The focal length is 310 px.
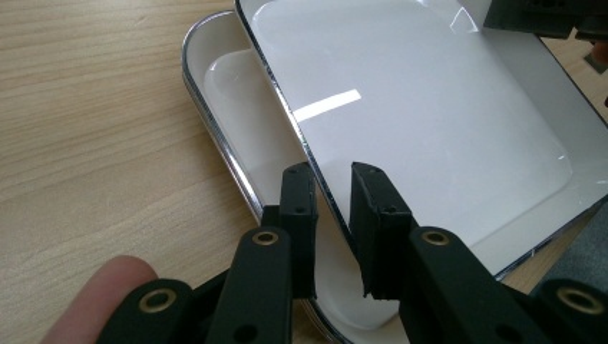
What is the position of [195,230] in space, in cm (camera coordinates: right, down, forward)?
(-4.2, 2.2, 11.9)

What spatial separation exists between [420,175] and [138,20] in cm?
15.9

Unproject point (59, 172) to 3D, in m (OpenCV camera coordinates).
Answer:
(-0.090, 0.000, 0.113)

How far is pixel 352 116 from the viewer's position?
0.15m

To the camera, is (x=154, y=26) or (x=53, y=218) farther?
(x=154, y=26)

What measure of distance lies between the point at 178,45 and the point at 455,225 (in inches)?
6.34

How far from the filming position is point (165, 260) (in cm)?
11.2

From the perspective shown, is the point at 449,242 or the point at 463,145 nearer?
the point at 449,242

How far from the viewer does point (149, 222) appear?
4.54 inches

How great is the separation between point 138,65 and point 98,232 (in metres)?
0.08

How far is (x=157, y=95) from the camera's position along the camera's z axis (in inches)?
5.45

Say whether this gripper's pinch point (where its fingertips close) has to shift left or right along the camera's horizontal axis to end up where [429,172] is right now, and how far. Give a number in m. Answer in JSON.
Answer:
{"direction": "right", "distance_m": 0.053}

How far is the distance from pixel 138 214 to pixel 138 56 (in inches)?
3.01

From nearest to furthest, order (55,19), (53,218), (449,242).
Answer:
1. (449,242)
2. (53,218)
3. (55,19)

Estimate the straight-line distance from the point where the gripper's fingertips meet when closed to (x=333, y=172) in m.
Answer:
0.02

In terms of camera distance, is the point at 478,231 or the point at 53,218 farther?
the point at 478,231

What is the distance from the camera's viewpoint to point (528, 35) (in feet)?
0.56

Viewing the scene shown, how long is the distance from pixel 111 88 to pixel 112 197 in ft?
0.17

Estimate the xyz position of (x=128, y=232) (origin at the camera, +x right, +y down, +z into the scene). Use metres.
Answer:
(-0.063, 0.022, 0.112)

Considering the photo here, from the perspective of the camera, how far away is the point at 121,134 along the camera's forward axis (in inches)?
4.97

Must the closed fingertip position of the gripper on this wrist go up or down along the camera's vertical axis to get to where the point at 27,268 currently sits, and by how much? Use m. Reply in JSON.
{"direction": "down", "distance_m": 0.023}

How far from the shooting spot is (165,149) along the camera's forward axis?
129mm

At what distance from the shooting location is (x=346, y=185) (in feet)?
0.44

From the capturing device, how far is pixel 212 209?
125mm

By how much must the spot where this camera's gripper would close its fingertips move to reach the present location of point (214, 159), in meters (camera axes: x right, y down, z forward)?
(-0.048, -0.013, 0.019)

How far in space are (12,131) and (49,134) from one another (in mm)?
11

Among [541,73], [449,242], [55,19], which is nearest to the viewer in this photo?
[449,242]
